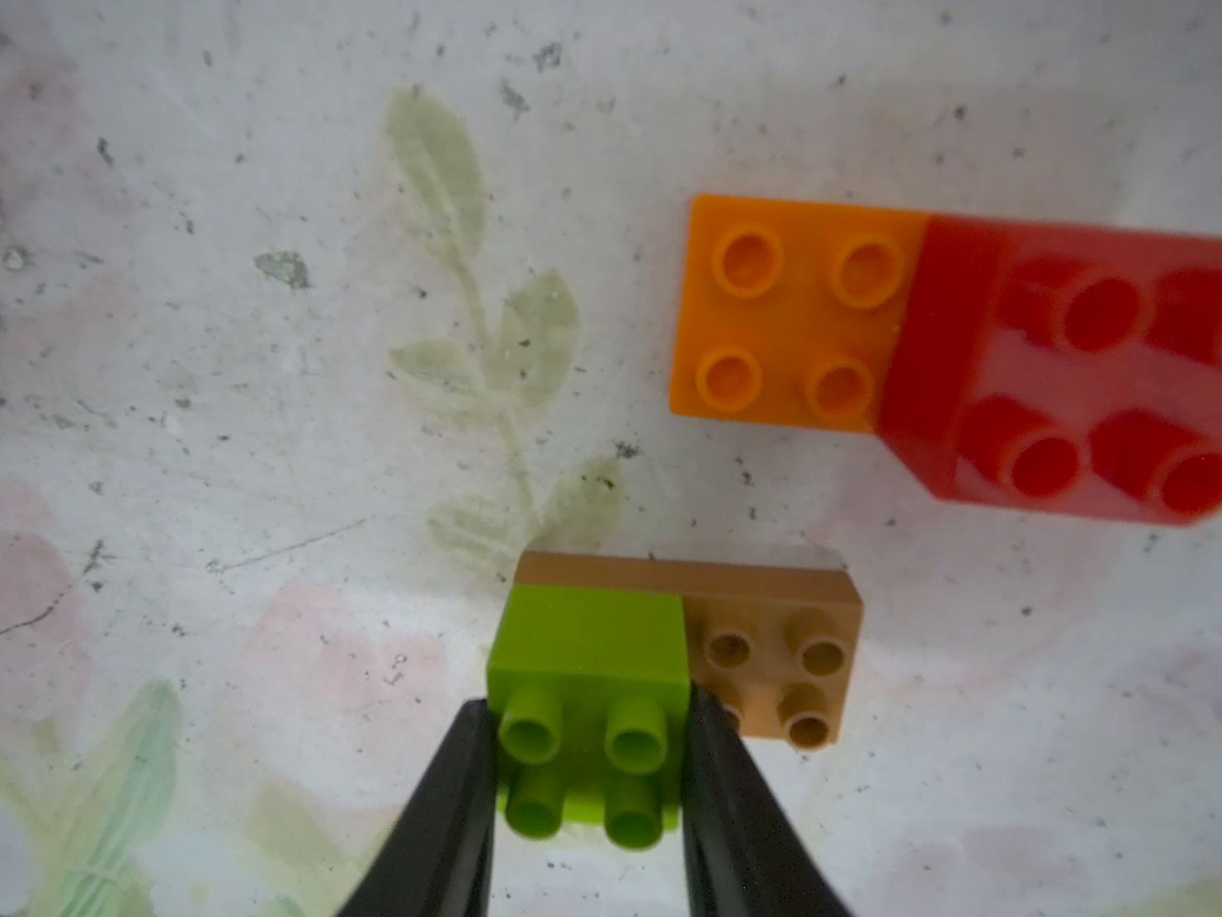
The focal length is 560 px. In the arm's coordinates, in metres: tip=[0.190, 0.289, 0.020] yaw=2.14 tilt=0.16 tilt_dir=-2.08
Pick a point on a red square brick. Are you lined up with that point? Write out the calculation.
Red square brick: at (1101, 373)
Spot straight below the gripper: (584, 727)
Offset right in the image ≈ 0.058 m
Offset up in the image ≈ 0.063 m
Image right, in the arm's axes = (cos(yaw), sin(yaw)) = (cos(2.14), sin(2.14)) = (-0.539, 0.842)
Image up, in the arm's axes = (-sin(yaw), cos(yaw)) = (-0.842, -0.539)
Move = offset right · image right + offset up · image up = 0.058 · (-0.539, 0.842) + 0.063 · (-0.842, -0.539) = (-0.084, 0.015) m
New position = tip + move = (0.190, 0.289) + (-0.084, 0.015) = (0.106, 0.304) m
Distance to move = √((-0.084)² + 0.015²) = 0.085 m
Lined up (within 0.02 m)? 0.085 ≥ 0.02, so no
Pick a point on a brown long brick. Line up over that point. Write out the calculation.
Brown long brick: at (772, 648)
Spot straight below the gripper: (584, 727)
Offset right in the image ≈ 0.034 m
Offset up in the image ≈ 0.007 m
Image right, in the arm's axes = (cos(yaw), sin(yaw)) = (cos(2.14), sin(2.14)) = (-0.539, 0.842)
Image up, in the arm's axes = (-sin(yaw), cos(yaw)) = (-0.842, -0.539)
Move = offset right · image right + offset up · image up = 0.034 · (-0.539, 0.842) + 0.007 · (-0.842, -0.539) = (-0.024, 0.025) m
New position = tip + move = (0.190, 0.289) + (-0.024, 0.025) = (0.166, 0.314) m
Distance to move = √((-0.024)² + 0.025²) = 0.035 m
Already lined up (within 0.02 m)? 0.035 ≥ 0.02, so no
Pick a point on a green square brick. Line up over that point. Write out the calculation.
Green square brick: at (595, 654)
Spot straight below the gripper: (584, 727)
Offset right in the image ≈ 0.002 m
Offset up in the image ≈ 0.016 m
Image right, in the arm's axes = (cos(yaw), sin(yaw)) = (cos(2.14), sin(2.14)) = (-0.539, 0.842)
Image up, in the arm's axes = (-sin(yaw), cos(yaw)) = (-0.842, -0.539)
Move = offset right · image right + offset up · image up = 0.002 · (-0.539, 0.842) + 0.016 · (-0.842, -0.539) = (-0.015, -0.007) m
New position = tip + move = (0.190, 0.289) + (-0.015, -0.007) = (0.175, 0.282) m
Distance to move = √((-0.015)² + (-0.007)²) = 0.017 m
Already lined up (within 0.02 m)? 0.017 < 0.02, so yes
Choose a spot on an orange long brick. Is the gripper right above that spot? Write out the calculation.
Orange long brick: at (790, 312)
Spot straight below the gripper: (584, 727)
Offset right in the image ≈ 0.029 m
Offset up in the image ≈ 0.066 m
Image right, in the arm's axes = (cos(yaw), sin(yaw)) = (cos(2.14), sin(2.14)) = (-0.539, 0.842)
Image up, in the arm's axes = (-sin(yaw), cos(yaw)) = (-0.842, -0.539)
Move = offset right · image right + offset up · image up = 0.029 · (-0.539, 0.842) + 0.066 · (-0.842, -0.539) = (-0.071, -0.011) m
New position = tip + move = (0.190, 0.289) + (-0.071, -0.011) = (0.119, 0.278) m
Distance to move = √((-0.071)² + (-0.011)²) = 0.072 m
Lined up (within 0.02 m)? 0.072 ≥ 0.02, so no
